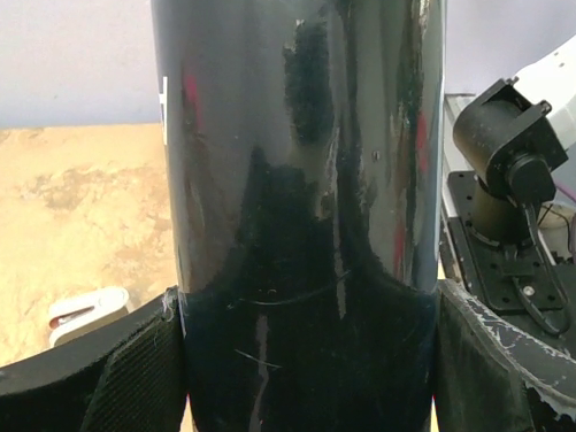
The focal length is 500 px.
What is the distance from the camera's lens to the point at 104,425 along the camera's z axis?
9.1 centimetres

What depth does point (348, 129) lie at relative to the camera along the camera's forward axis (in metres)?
0.088

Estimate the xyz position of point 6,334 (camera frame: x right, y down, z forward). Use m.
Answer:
(-0.234, 0.100, 0.446)

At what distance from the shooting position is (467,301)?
0.116 meters

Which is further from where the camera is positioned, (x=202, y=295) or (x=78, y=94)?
(x=78, y=94)

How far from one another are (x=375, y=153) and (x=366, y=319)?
3.4 centimetres

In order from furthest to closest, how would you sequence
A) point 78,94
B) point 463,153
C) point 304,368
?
1. point 78,94
2. point 463,153
3. point 304,368

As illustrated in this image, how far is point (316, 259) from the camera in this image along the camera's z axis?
9.4 cm

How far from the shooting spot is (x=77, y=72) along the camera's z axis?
0.711 metres

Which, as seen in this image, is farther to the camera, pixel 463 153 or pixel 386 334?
pixel 463 153

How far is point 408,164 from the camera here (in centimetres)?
9.4

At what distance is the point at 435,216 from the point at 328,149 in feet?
0.105

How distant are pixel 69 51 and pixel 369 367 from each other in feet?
2.331

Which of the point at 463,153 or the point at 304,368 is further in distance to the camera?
the point at 463,153

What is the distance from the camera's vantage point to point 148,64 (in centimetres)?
69.5

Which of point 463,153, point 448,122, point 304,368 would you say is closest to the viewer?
point 304,368

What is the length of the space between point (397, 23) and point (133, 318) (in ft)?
0.275

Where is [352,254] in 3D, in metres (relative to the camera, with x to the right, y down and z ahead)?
(0.013, 0.007, 0.095)

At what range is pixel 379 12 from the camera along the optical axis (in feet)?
0.272

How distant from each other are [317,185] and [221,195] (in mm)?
19

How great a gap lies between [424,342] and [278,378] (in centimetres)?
3.4

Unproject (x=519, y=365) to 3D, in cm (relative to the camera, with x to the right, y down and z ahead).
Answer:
(4.1, 2.7, 8.4)

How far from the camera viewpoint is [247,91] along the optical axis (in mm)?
87
